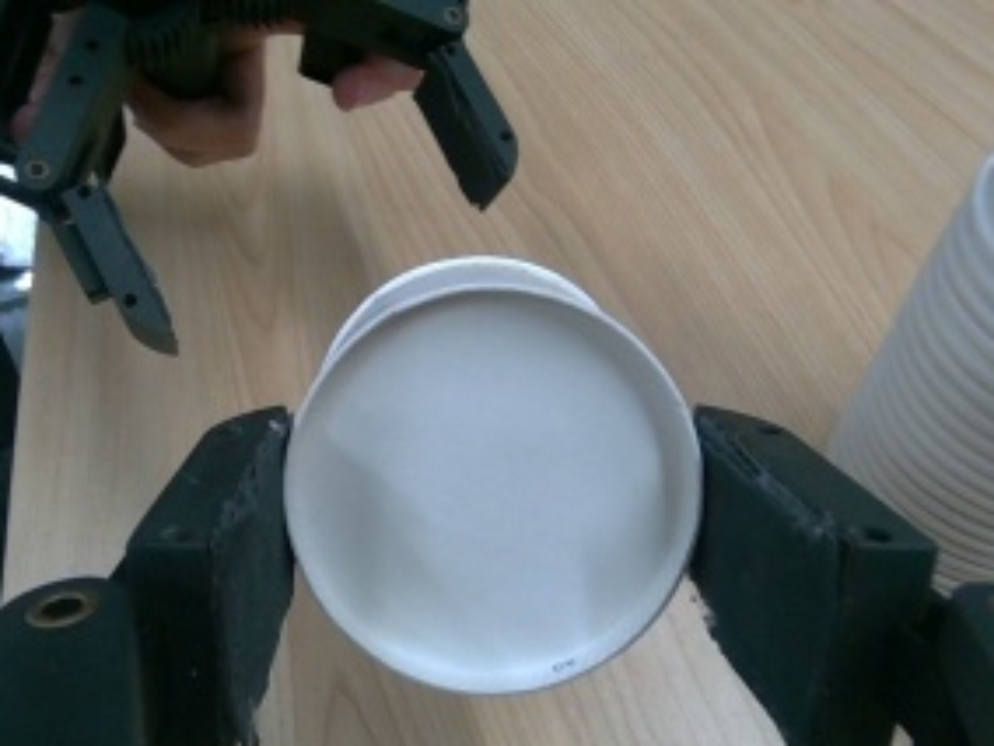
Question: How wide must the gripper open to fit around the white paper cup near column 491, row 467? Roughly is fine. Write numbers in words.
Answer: Forty-nine millimetres.

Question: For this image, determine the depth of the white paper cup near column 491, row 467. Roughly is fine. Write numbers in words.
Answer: Ninety millimetres.

